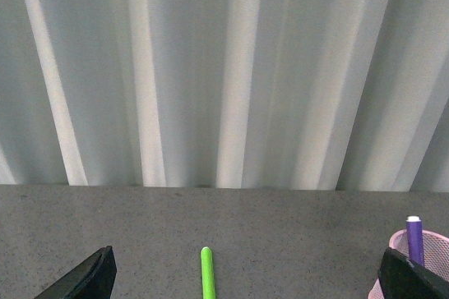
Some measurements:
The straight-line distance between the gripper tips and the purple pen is 36.1 cm.
